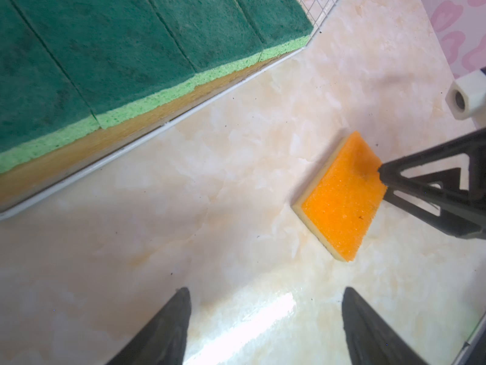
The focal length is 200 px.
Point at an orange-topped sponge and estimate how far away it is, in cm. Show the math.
Location: (336, 207)
Endpoints: (318, 173), (374, 216)
Size in the image = sqrt((374 - 318)^2 + (216 - 173)^2) = 71 px
Actual size ≈ 7.3 cm
Depth = focal length * actual size / size in the image = 200 * 7.3 / 71 = 20.6 cm
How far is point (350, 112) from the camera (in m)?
0.263
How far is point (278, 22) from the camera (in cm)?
19.4
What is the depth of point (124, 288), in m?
0.132
